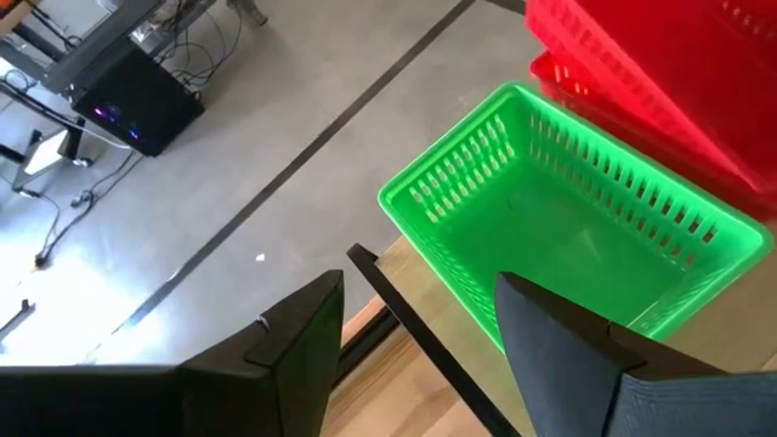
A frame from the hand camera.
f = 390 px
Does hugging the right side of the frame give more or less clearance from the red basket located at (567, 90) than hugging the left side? Less
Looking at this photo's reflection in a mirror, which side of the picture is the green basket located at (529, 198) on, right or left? Left
